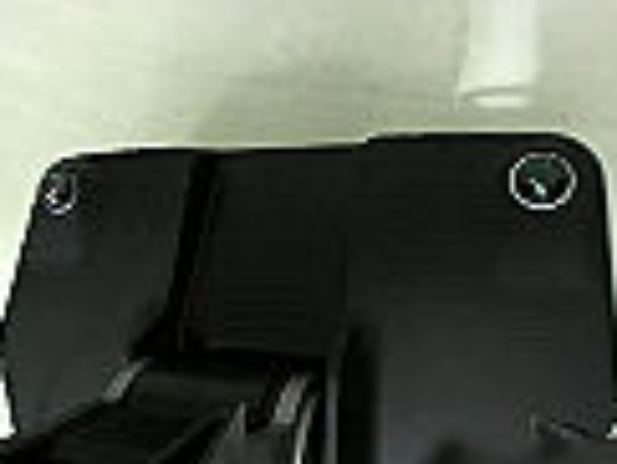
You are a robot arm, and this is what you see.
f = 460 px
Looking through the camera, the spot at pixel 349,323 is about 42cm away.
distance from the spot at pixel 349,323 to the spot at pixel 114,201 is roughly 32cm
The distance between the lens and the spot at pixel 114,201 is 55cm.
